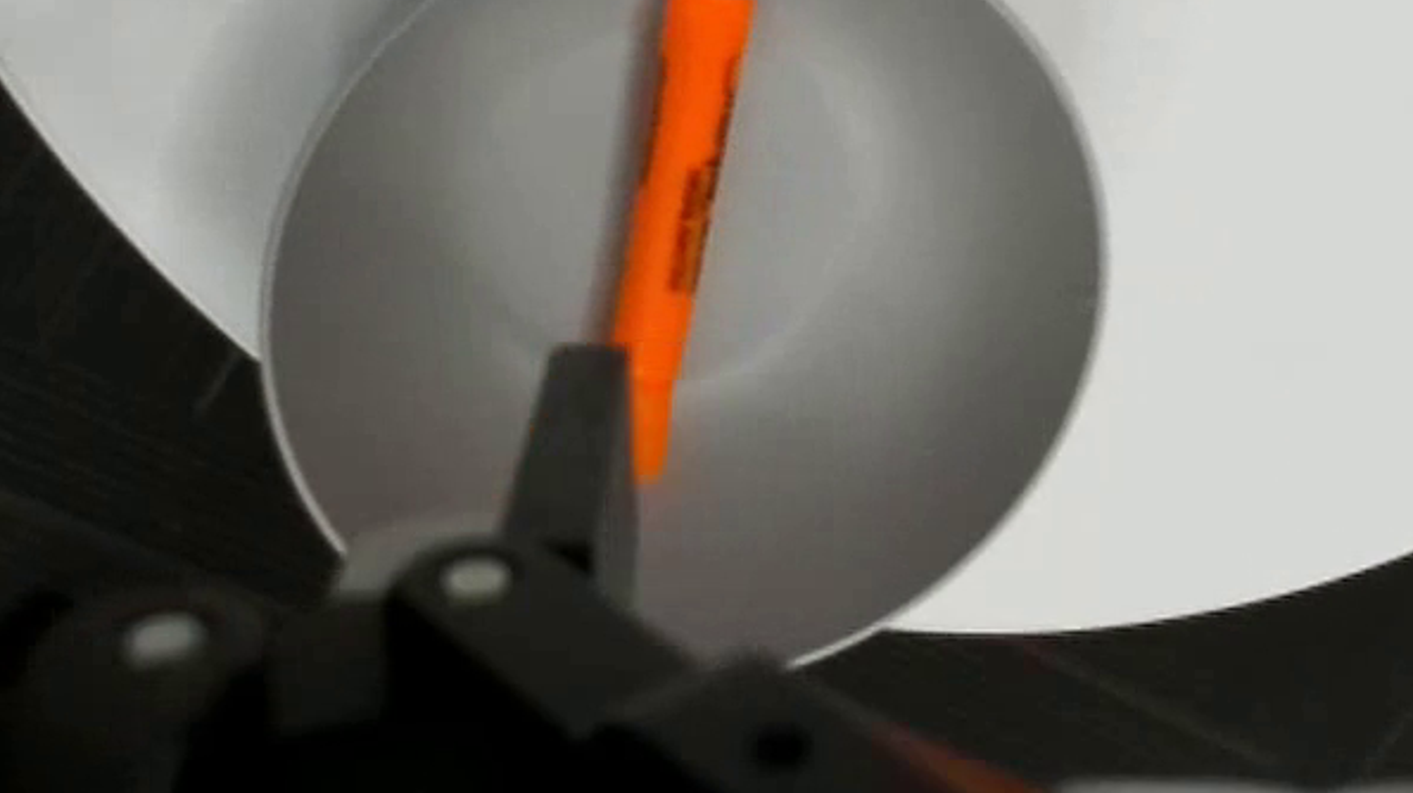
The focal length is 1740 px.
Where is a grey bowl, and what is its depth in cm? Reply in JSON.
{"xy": [889, 347], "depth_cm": 40.5}
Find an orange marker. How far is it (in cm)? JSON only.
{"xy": [711, 3], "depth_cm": 35.0}
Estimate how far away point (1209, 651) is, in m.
1.491
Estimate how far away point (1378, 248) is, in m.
0.457
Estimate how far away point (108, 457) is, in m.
1.229
